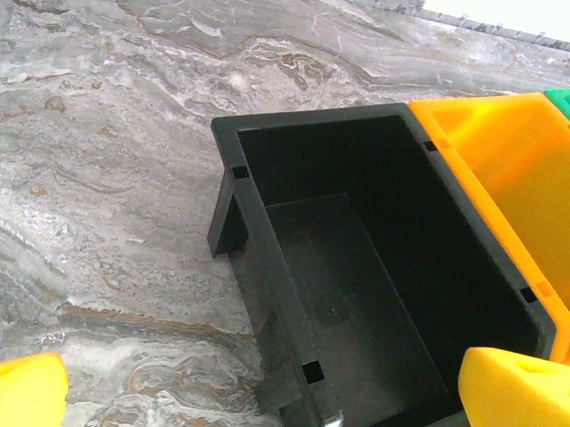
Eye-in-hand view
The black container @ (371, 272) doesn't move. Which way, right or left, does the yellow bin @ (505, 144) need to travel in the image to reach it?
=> left
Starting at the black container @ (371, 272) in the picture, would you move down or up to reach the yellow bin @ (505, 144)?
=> up
